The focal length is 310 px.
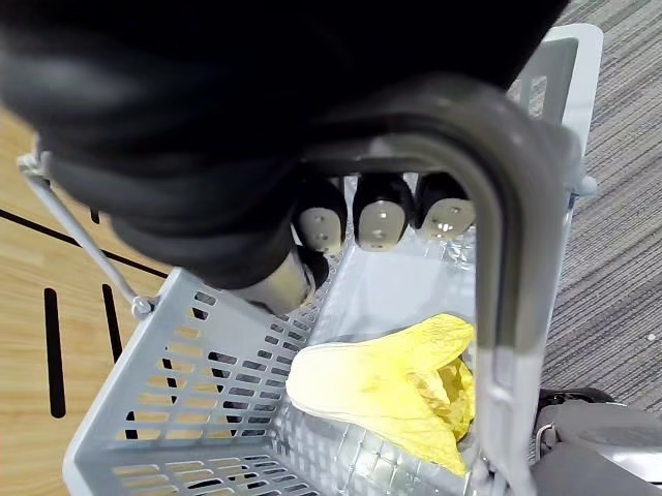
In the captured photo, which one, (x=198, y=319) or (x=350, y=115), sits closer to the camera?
(x=350, y=115)

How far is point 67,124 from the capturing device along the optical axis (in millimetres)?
44

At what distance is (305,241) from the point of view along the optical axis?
0.313ft

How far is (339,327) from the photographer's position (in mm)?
364

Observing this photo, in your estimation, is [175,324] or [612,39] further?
[612,39]

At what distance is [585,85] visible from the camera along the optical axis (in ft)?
0.570

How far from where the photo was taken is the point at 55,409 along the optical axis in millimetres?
382

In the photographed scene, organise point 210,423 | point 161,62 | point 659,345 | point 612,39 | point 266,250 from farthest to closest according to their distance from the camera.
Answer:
point 612,39 → point 659,345 → point 210,423 → point 266,250 → point 161,62

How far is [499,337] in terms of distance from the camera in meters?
0.069

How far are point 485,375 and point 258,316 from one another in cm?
26.7

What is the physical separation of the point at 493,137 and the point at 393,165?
0.020m

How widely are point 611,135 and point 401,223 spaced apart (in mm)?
796

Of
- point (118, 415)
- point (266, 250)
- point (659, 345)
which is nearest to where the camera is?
point (266, 250)

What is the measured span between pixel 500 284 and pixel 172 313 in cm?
25.1

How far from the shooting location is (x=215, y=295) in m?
0.270

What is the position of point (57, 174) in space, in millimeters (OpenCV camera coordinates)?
(-46, -15, 53)

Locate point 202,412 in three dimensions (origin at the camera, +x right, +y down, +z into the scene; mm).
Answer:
(-115, 144, 292)

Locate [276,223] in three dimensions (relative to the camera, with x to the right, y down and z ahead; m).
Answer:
(-0.011, -0.008, 0.071)

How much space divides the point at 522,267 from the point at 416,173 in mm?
30

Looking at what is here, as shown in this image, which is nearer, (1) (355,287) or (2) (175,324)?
(2) (175,324)

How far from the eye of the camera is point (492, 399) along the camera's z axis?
79mm

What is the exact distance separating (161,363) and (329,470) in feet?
0.641

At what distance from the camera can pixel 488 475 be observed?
11.5cm
